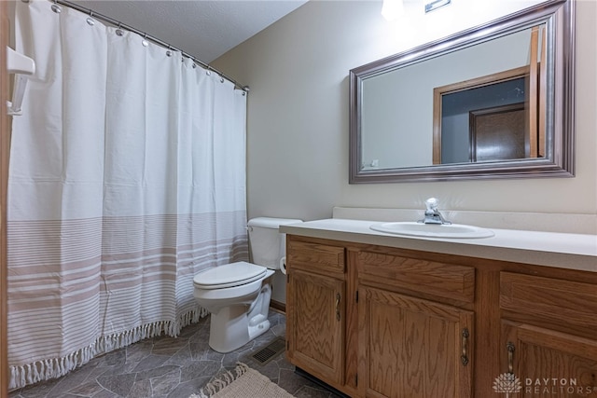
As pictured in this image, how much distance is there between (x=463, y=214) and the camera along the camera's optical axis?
1216 millimetres

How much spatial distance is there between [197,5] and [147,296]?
2.09 m

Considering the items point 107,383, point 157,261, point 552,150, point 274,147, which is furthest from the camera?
point 274,147

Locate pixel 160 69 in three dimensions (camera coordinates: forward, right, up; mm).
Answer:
(1670, -937, 883)

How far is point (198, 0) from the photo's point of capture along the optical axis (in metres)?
1.76

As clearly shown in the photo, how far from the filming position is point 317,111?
1.78 m

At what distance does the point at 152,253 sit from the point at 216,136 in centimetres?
101

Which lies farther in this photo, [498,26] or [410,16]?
[410,16]

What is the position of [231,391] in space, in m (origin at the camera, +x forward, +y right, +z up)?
(1.22, -0.33, -0.96)

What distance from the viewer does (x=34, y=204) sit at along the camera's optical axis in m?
1.21

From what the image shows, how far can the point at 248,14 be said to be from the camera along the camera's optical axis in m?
1.92

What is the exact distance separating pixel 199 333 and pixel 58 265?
37.0 inches

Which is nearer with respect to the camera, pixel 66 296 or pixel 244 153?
pixel 66 296

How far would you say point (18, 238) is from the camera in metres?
1.17

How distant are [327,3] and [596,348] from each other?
6.94 ft

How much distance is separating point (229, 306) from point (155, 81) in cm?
155

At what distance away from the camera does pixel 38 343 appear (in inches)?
47.6

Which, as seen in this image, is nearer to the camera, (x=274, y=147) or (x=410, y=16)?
(x=410, y=16)

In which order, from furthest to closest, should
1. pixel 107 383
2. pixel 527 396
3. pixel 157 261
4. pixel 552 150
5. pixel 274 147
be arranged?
pixel 274 147 → pixel 157 261 → pixel 107 383 → pixel 552 150 → pixel 527 396

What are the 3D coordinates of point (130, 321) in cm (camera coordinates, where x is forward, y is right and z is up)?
(154, -105, -77)

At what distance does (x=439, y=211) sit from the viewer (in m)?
1.29

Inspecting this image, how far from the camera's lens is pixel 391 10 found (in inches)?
53.0

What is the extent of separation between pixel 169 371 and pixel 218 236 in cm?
94
